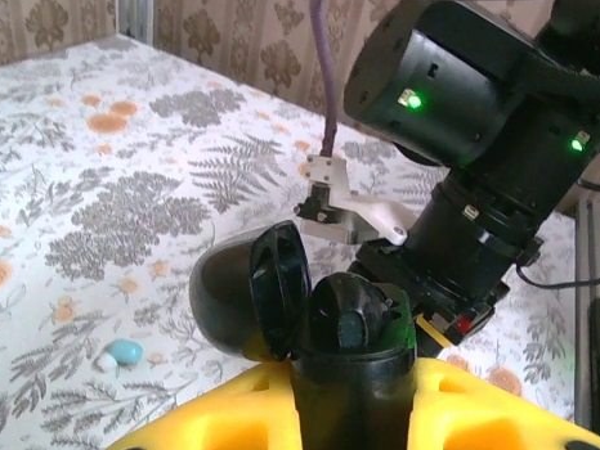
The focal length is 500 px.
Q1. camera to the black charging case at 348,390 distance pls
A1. Looks like 0.072 meters.

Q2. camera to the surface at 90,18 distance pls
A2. Looks like 0.759 meters.

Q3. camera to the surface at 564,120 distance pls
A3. Looks like 0.219 meters.

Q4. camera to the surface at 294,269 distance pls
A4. Looks like 0.091 meters.

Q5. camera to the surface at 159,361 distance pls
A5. Looks like 0.355 meters.

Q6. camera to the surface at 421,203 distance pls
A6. Looks like 0.565 meters.

